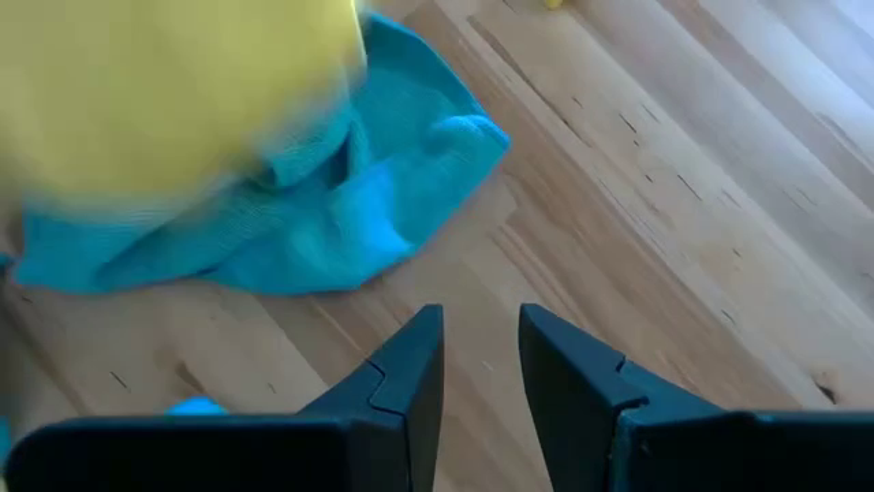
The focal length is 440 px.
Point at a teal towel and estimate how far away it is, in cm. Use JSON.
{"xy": [365, 183], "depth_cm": 20.2}
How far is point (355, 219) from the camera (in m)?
0.196
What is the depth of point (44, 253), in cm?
19.3
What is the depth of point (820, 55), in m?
0.242
